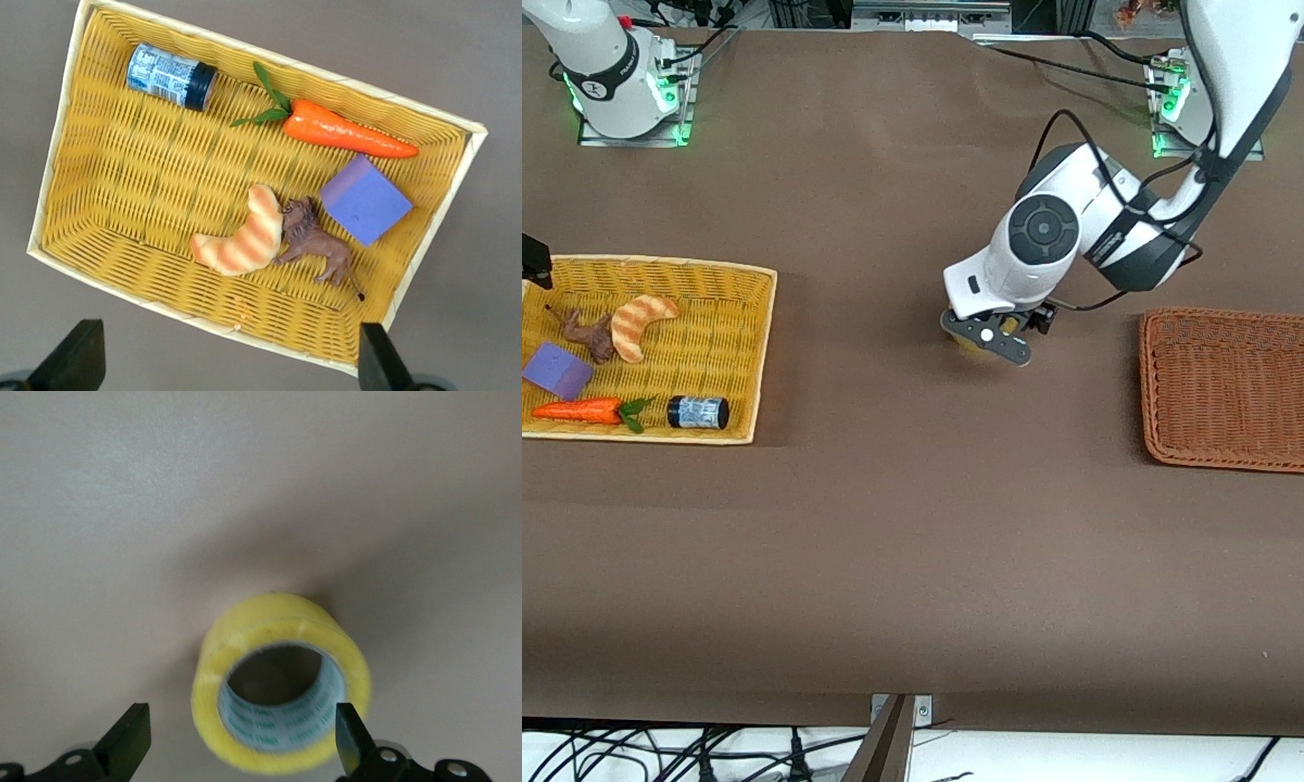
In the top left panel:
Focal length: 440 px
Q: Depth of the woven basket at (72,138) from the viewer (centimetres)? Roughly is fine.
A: 44 cm
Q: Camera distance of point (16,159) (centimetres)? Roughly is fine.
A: 50 cm
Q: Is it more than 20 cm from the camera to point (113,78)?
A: Yes
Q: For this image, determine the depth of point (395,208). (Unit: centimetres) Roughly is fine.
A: 42 cm
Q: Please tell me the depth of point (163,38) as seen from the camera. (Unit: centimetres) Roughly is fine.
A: 41 cm
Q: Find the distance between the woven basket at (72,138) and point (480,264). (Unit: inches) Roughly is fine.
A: 18 in
